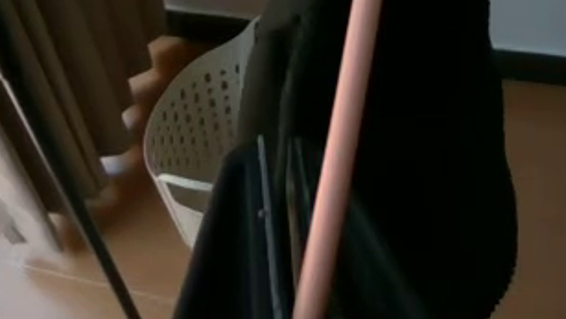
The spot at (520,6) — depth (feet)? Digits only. 5
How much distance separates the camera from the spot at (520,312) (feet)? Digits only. 4
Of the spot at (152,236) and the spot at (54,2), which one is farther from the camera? spot at (152,236)
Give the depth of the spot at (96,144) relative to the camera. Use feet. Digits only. 4
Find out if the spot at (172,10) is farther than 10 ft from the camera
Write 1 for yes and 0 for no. 0
